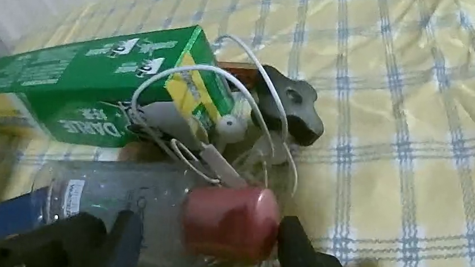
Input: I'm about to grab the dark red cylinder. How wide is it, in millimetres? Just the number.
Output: 34
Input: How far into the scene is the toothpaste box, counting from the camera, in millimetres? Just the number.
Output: 167
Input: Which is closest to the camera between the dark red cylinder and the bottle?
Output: dark red cylinder
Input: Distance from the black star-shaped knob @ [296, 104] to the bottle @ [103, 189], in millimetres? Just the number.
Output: 97
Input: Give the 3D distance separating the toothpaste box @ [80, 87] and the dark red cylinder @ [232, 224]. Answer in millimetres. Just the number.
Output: 105
